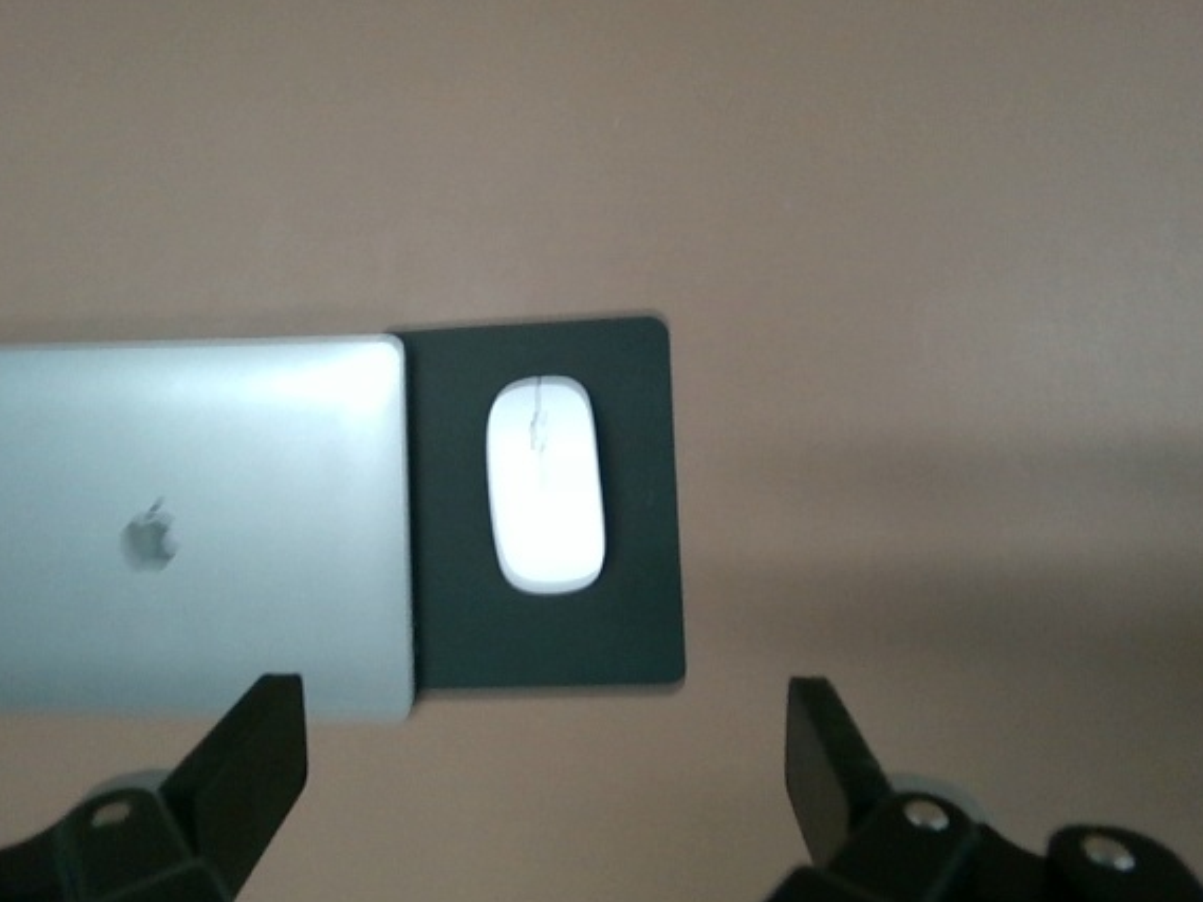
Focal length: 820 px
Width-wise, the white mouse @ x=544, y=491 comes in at 0.062 m.
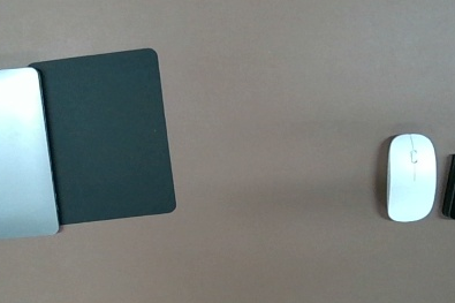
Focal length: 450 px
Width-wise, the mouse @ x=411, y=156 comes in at 0.060 m.
